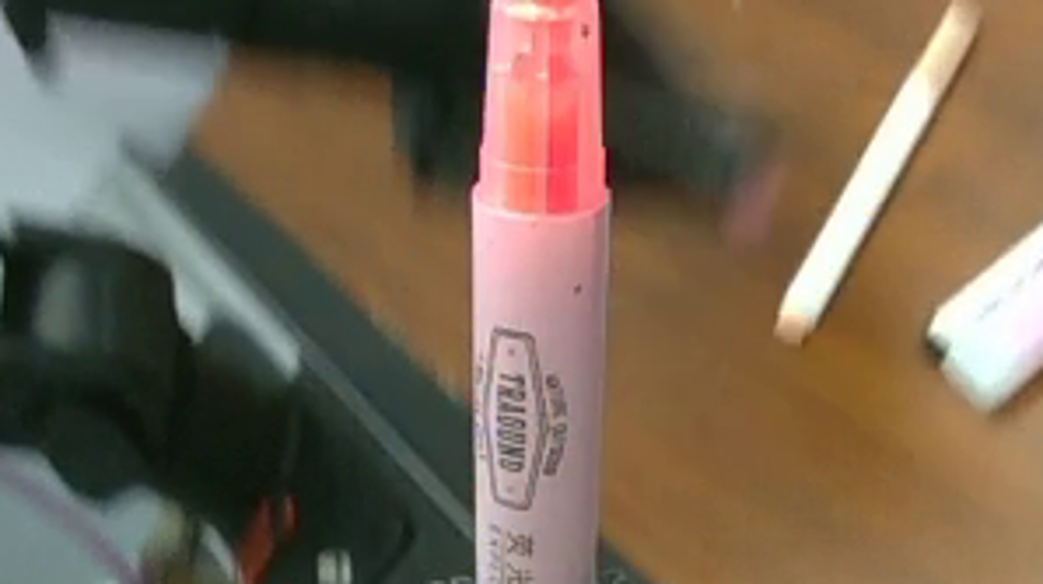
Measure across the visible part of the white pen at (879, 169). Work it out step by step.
Physical span ~ 13.7 cm
Edges: (783, 341), (973, 2)
Span in the image = sqrt((973 - 783)**2 + (341 - 2)**2) = 389 px
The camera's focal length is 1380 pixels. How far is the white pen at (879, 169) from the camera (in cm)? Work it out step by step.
Distance from the camera = focal length * physical span / span in the image = 1380 * 13.7 / 389 = 48.6 cm
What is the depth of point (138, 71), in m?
0.78
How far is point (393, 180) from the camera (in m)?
0.65
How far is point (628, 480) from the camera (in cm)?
49.1
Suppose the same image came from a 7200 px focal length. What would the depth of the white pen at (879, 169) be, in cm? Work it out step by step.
Distance from the camera = focal length * physical span / span in the image = 7200 * 13.7 / 389 = 253.6 cm
